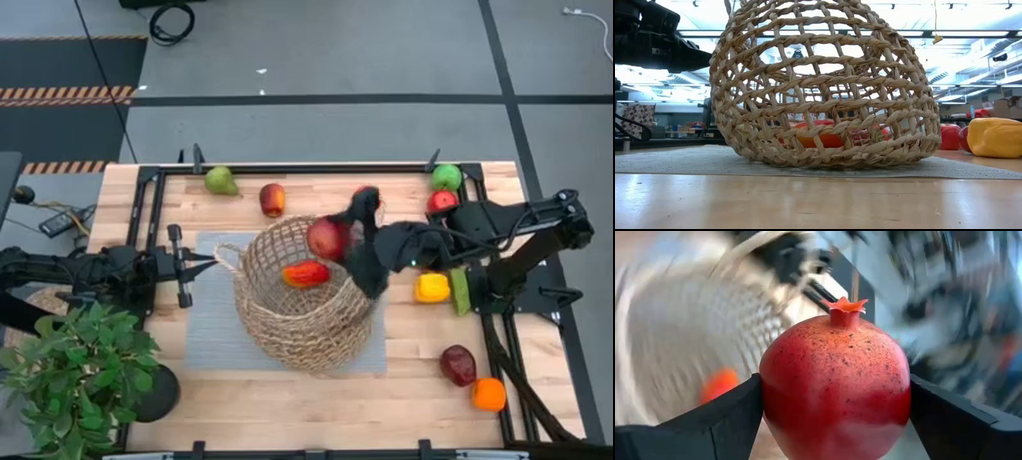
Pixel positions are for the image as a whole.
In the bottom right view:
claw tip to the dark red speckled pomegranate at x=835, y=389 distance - 1.2 inches
